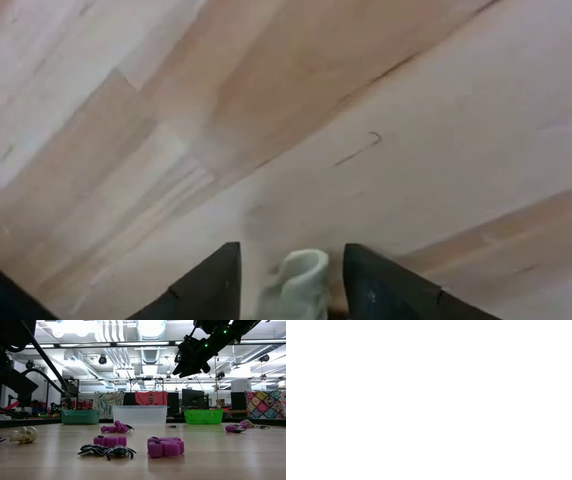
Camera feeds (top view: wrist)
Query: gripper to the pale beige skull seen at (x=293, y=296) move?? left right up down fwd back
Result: 0 mm to the left, 11 mm down, 4 mm back.
